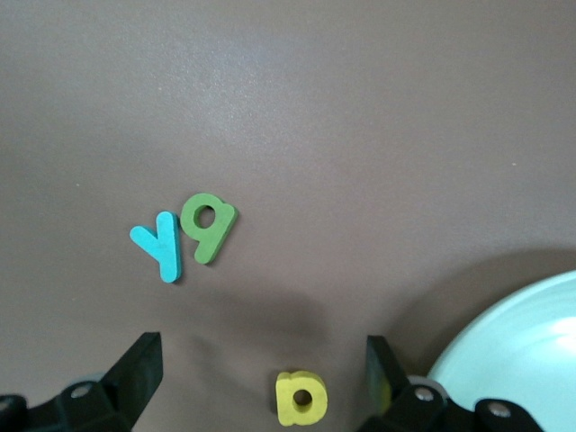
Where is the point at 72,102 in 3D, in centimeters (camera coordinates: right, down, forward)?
(-11.4, -6.0, 18.0)

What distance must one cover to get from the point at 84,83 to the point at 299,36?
0.375ft

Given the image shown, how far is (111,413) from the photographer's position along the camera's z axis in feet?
0.300

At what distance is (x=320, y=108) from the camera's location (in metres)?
0.177

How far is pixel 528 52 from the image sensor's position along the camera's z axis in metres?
0.174

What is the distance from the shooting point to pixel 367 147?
176 millimetres

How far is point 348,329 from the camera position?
17.6 centimetres

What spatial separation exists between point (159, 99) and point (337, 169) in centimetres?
9.8

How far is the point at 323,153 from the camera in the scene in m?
0.177

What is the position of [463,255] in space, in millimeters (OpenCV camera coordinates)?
(87, 19, 174)

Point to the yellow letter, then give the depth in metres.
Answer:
[301,398], 0.177 metres

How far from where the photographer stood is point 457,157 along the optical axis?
17.5 centimetres

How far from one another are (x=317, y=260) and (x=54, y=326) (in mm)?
142

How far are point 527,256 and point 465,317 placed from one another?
0.044 meters

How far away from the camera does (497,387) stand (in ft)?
0.549
